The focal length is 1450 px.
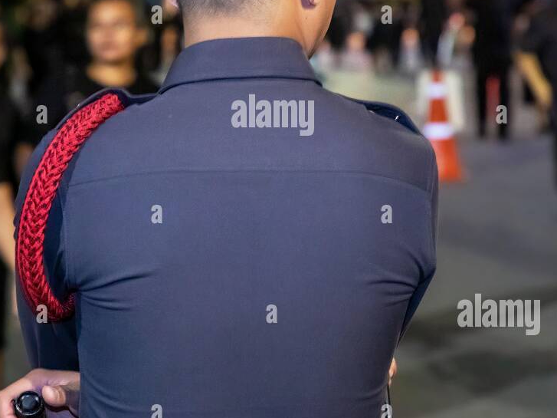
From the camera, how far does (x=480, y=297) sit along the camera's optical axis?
9552 mm

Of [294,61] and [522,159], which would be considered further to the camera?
[522,159]

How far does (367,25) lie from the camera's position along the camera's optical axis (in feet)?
123

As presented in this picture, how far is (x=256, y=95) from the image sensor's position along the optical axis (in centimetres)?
202

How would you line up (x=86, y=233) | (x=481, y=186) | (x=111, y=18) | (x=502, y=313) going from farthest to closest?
1. (x=481, y=186)
2. (x=502, y=313)
3. (x=111, y=18)
4. (x=86, y=233)

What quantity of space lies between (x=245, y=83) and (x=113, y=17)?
5038mm

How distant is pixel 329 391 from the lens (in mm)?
2022

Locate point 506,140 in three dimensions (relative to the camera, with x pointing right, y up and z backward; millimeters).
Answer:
(3031, 905, -19257)

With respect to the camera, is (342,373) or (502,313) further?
(502,313)

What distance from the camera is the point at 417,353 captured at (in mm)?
8143

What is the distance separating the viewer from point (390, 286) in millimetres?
2036

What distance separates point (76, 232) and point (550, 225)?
425 inches

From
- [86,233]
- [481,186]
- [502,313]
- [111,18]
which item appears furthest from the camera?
[481,186]

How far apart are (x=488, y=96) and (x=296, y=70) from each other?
18290mm

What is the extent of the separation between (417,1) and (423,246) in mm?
31667

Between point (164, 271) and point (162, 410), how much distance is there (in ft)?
0.65

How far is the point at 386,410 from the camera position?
2.20 metres

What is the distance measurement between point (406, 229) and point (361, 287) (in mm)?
107

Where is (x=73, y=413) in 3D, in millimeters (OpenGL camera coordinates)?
(-301, -301, -2151)

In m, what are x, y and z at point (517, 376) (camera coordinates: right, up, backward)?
(1.25, -0.87, -7.64)

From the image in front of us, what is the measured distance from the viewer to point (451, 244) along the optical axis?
11510 millimetres

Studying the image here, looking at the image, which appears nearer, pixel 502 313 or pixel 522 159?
pixel 502 313

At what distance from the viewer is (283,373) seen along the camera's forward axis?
200 centimetres
